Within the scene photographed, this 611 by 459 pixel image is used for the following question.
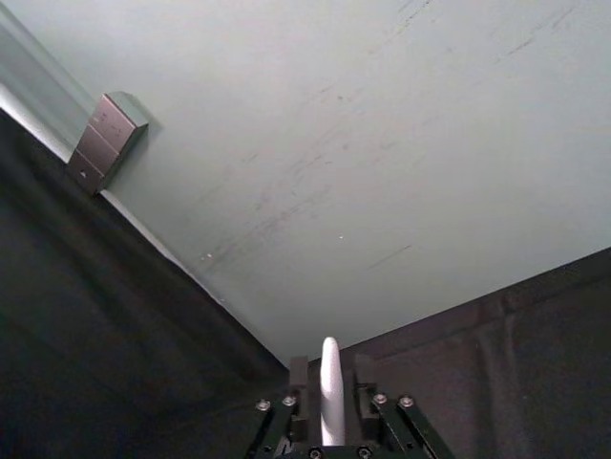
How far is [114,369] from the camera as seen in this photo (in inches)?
34.52

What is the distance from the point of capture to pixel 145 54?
0.712 metres

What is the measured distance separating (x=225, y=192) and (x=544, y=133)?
1.953 ft

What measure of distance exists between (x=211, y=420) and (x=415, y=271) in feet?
1.526

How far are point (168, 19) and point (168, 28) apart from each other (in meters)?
0.014

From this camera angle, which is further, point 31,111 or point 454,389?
point 31,111

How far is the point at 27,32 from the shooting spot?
76.6cm

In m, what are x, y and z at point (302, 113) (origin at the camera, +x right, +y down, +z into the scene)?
(-0.005, -0.208, 0.672)

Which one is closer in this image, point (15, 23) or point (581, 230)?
point (581, 230)

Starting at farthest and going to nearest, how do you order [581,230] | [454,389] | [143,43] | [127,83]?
[127,83] > [143,43] > [581,230] > [454,389]

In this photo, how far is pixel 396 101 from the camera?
610 mm

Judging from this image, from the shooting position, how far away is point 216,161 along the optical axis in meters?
0.783

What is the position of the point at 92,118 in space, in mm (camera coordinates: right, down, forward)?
(-445, -234, 780)

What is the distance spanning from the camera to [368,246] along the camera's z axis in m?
0.768

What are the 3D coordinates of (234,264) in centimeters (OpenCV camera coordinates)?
(-17.3, 8.4, 92.1)

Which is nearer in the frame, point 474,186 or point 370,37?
point 370,37

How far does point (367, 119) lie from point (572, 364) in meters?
0.474

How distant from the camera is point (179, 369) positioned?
945 mm

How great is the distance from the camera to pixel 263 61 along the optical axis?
648 millimetres

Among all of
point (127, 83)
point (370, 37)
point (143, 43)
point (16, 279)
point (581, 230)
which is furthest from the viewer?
point (16, 279)

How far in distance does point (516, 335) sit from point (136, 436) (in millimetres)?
824

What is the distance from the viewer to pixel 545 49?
51.5 centimetres

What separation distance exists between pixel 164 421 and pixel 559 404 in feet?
2.401
